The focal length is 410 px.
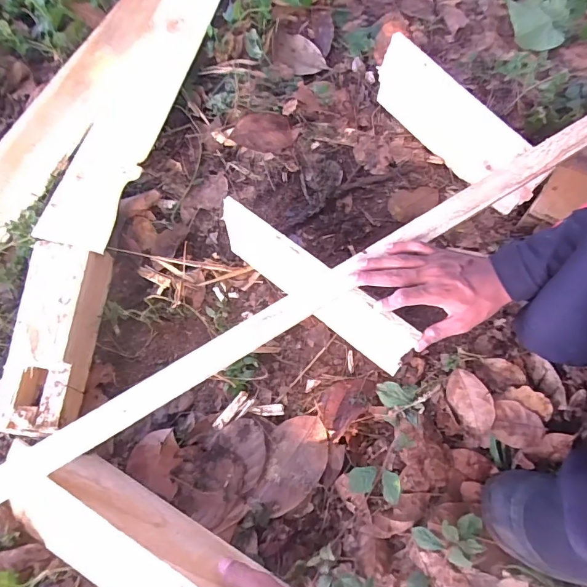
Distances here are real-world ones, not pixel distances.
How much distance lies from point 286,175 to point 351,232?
0.152 m

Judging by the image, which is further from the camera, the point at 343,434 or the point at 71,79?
the point at 71,79

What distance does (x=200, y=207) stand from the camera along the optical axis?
66.6 centimetres

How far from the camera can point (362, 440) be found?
53.8 cm

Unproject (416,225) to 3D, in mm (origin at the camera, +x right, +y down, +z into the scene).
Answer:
(151, -84, 501)

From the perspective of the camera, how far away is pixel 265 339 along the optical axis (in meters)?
0.476

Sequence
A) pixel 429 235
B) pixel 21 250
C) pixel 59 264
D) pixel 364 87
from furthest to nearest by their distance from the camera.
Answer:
pixel 364 87
pixel 21 250
pixel 59 264
pixel 429 235

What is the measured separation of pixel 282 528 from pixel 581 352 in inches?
15.90

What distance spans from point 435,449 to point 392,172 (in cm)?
43.0

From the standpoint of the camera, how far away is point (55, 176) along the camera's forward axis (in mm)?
658

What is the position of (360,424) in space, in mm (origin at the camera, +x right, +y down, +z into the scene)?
(89, 174, 542)

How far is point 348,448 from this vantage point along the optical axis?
1.734 feet

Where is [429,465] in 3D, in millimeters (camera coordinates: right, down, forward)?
(170, 215, 508)

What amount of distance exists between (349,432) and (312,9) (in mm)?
779

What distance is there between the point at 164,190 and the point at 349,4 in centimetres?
53.1

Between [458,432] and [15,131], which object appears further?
[15,131]

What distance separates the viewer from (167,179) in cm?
69.1

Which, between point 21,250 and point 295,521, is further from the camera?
point 21,250

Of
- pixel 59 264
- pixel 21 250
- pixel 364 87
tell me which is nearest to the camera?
pixel 59 264

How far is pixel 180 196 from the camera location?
67.8cm

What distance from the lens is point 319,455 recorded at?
52.8 cm

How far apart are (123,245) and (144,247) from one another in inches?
1.36

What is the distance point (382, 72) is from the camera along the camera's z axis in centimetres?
66.8
